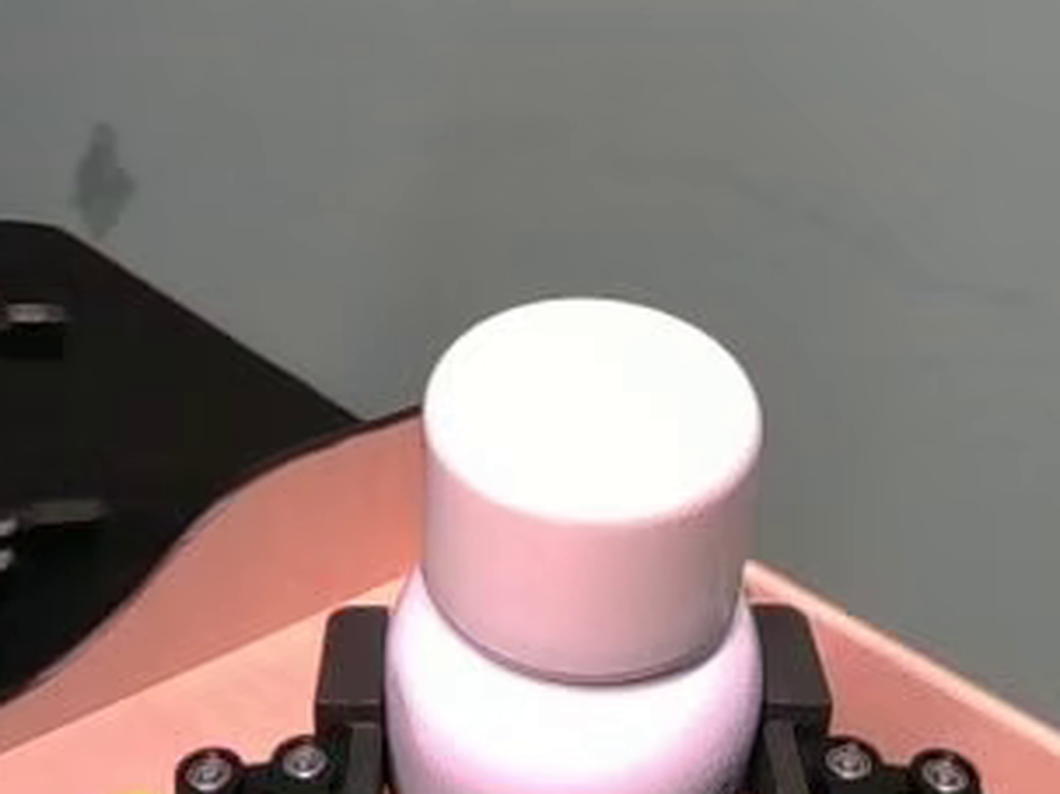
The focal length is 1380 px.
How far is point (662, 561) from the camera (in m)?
0.125
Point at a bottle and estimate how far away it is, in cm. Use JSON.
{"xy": [568, 641], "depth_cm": 12.8}
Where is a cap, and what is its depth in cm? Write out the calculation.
Location: (592, 424)
Edge pixels: (587, 676), (595, 299)
Size in pixels = √((595 − 587)² + (676 − 299)²) = 377 px
Real size ≈ 3.8 cm
Depth = focal length × real size ÷ size in pixels = 1380 × 3.8 ÷ 377 = 13.9 cm
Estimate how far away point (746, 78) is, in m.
0.502
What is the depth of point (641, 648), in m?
0.130
